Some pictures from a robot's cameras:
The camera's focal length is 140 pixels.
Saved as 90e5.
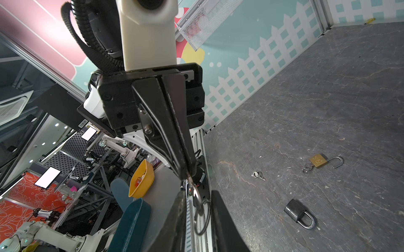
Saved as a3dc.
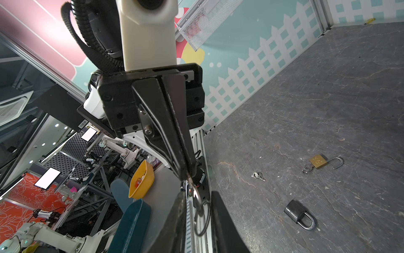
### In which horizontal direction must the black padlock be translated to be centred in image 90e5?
Left

